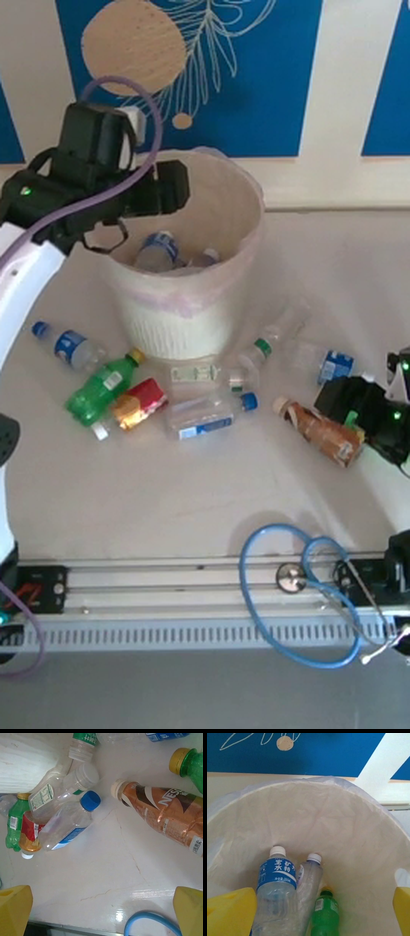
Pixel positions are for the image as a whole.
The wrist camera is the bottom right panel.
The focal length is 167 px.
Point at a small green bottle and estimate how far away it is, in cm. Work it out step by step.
Location: (325, 910)
Endpoints: (313, 911), (338, 912)
Apparent size = √((338 - 313)² + (912 - 911)²) = 25 px
Actual size ≈ 5.4 cm
Depth = focal length · actual size / apparent size = 167 · 5.4 / 25 = 36.1 cm
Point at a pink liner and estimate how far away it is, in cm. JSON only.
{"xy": [334, 826], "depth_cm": 28.6}
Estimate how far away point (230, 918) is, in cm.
7.0
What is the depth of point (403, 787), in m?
0.611
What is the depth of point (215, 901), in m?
0.075
